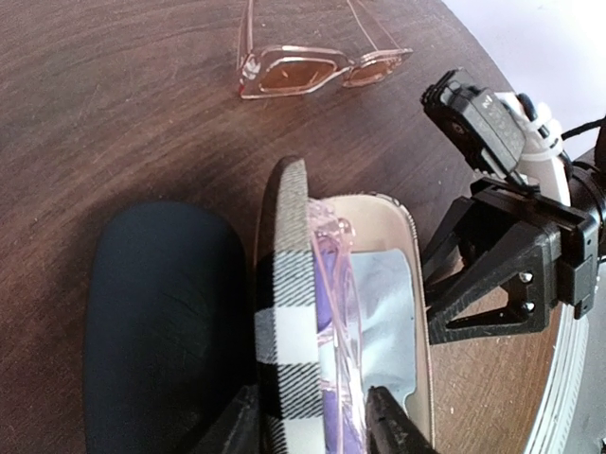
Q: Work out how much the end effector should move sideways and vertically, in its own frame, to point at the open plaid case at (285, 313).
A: You'd move 0.008 metres to the left and 0.032 metres up.
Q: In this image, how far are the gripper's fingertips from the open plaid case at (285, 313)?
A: 0.034 metres away.
